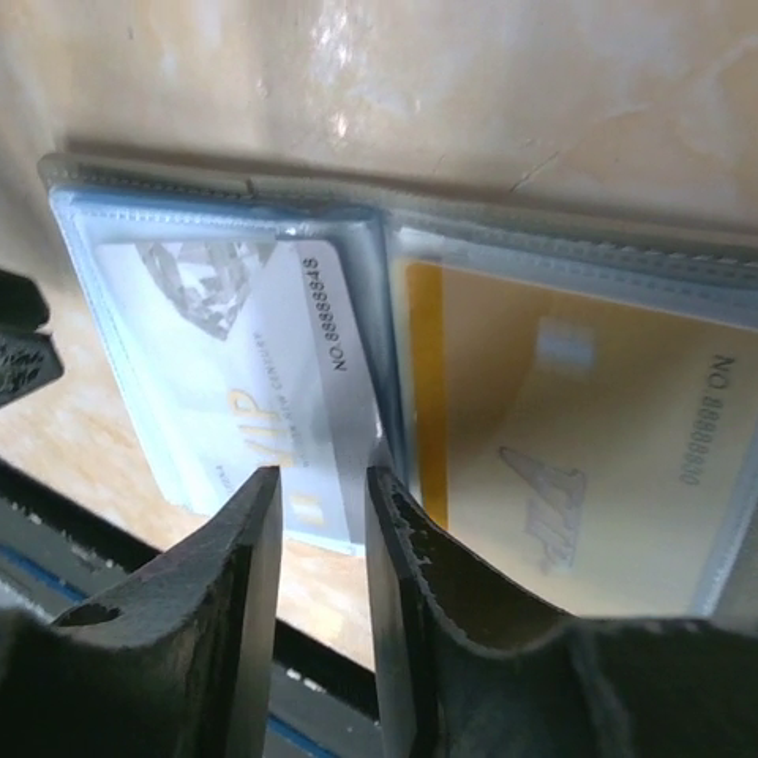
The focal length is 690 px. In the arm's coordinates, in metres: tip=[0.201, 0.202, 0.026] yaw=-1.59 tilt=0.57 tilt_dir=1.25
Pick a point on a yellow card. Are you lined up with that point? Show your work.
Yellow card: pixel (589, 398)
Spot straight below the gripper: (331, 468)
Gap right in the image ~ 0.046 m
Gap up in the image ~ 0.040 m
Image right, in the arm's axes = (cos(yaw), sin(yaw)) = (cos(-1.59), sin(-1.59)) = (-0.019, -1.000)
Image up, in the arm's axes = (-sin(yaw), cos(yaw)) = (1.000, -0.019)
Move = gap right * image right + gap up * image up = 0.046 * (-0.019, -1.000) + 0.040 * (1.000, -0.019) = (0.039, -0.047) m
Goal = tip + move = (0.201, 0.202) + (0.039, -0.047) = (0.240, 0.155) m
Distance to move = sqrt(0.039**2 + (-0.047)**2) = 0.061 m
Lined up (within 0.02 m)? 0.061 >= 0.02, so no
